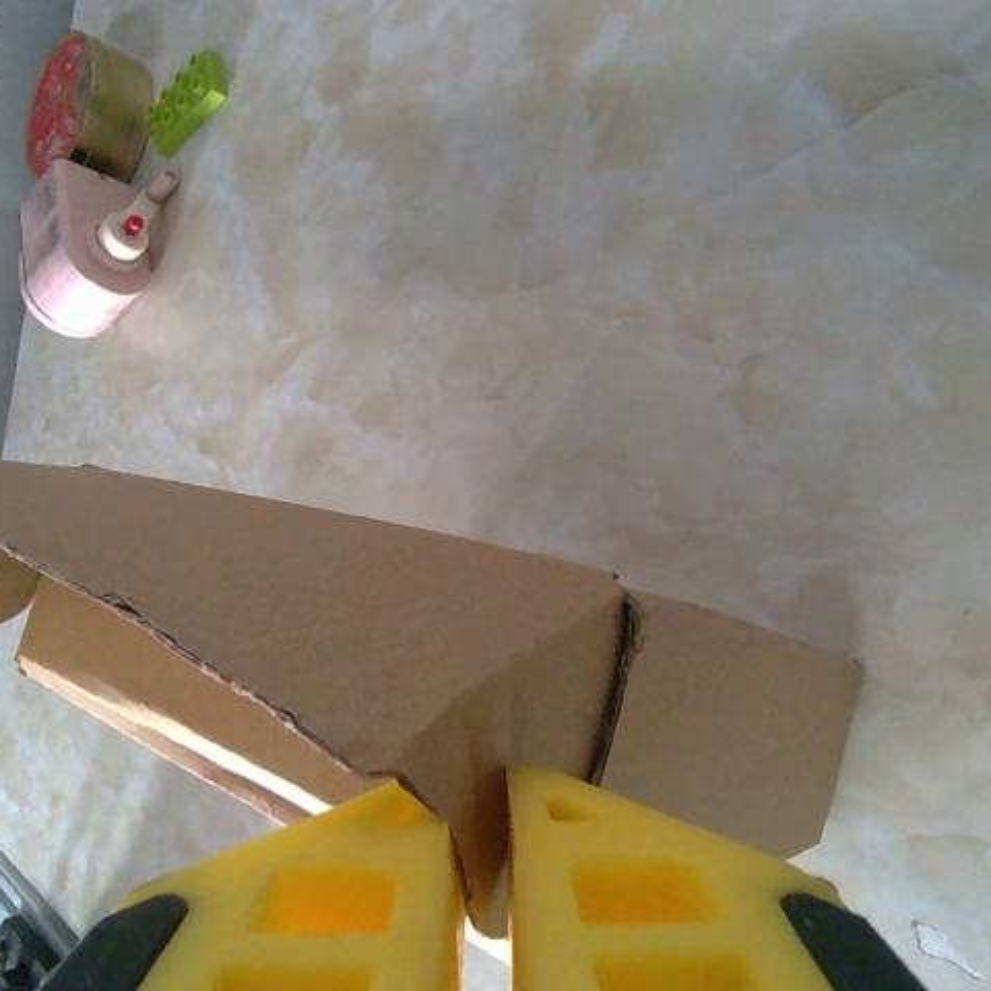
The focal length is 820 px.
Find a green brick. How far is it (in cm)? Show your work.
Pixel: (188, 100)
Edges: (152, 143), (224, 61)
Apparent size = sqrt((224 - 152)**2 + (143 - 61)**2) = 109 px
Actual size ~ 6.8 cm
Distance from the camera = focal length * actual size / apparent size = 820 * 6.8 / 109 = 51.2 cm
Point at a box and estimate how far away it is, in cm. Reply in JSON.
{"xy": [339, 622], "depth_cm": 10.0}
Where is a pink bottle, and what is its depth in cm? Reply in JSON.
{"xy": [79, 271], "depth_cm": 46.2}
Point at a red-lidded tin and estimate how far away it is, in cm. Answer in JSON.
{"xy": [79, 106], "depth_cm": 50.1}
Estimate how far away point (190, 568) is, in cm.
11.8
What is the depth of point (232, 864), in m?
0.069
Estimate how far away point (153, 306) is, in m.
0.499
